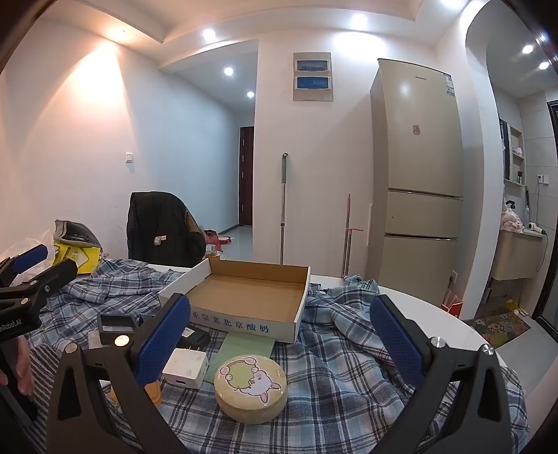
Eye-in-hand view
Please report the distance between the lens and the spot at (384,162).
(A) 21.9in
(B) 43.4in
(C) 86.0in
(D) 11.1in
B
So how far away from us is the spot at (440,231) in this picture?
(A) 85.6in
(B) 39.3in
B
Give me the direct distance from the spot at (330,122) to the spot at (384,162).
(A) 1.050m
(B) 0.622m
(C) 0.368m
B
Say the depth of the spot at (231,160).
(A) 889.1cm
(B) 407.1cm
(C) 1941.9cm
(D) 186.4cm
B
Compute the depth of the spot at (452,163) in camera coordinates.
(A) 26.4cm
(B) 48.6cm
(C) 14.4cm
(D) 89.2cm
D
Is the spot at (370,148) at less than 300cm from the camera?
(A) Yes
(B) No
A
